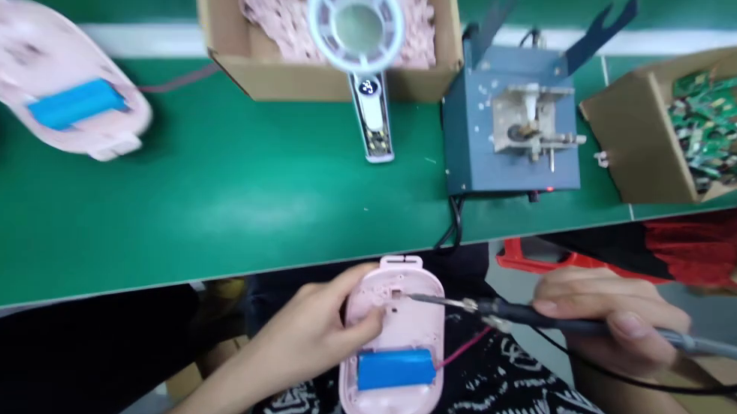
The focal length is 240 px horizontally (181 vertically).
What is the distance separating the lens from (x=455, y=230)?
10.44 inches

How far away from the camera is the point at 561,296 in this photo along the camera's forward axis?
0.148 m

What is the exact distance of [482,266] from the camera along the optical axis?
40.8cm

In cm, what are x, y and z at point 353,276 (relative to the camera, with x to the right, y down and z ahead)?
(-1.3, 8.3, 21.3)

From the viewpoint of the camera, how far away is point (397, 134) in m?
0.265

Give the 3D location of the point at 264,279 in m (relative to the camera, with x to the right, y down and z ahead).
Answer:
(-0.167, 0.158, 0.409)

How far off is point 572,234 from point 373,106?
0.709 m

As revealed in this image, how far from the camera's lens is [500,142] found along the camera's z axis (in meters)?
0.201

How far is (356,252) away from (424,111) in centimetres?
23.1

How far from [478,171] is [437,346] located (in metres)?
0.228

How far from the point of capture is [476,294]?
0.421 metres

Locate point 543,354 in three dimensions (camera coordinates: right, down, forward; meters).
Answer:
(0.199, 0.224, 0.240)

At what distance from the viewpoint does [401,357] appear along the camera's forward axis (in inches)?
8.31

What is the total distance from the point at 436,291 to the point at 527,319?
0.277 ft

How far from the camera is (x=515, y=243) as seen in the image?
0.908m

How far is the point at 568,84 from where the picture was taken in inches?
8.11
